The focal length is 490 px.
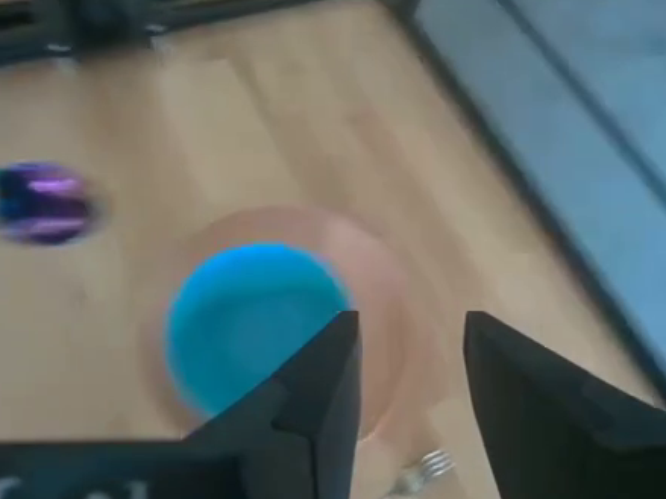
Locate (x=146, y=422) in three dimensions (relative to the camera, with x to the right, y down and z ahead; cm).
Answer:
(-16.1, 15.1, 44.0)

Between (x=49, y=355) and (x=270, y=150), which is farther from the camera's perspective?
(x=270, y=150)

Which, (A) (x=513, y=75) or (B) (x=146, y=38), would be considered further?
(A) (x=513, y=75)

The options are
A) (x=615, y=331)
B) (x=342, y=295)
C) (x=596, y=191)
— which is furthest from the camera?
(x=596, y=191)

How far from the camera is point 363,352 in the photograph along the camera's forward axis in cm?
48.3

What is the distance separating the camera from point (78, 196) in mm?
272

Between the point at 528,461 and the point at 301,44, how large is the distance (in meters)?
0.651

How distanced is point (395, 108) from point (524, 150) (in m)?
1.168

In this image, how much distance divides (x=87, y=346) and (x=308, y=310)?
20.1 centimetres

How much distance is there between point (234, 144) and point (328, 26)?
0.755 ft

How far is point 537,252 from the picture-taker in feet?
1.859

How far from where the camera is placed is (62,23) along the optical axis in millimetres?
581

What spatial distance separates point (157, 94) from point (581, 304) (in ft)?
1.789

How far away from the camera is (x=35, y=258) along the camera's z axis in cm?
48.7

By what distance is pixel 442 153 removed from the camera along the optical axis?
1.989ft

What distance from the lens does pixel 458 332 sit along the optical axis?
0.514 meters

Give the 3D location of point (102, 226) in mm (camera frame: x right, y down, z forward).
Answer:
(-227, -22, 509)

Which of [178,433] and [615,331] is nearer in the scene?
[178,433]

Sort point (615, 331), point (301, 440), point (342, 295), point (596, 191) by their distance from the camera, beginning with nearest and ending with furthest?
point (301, 440), point (342, 295), point (615, 331), point (596, 191)

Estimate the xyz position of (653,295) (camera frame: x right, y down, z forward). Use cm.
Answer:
(101.8, 14.4, 148.0)

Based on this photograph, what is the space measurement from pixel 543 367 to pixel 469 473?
0.441 metres

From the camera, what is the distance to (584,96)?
5.824 ft

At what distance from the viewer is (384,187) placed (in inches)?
22.62
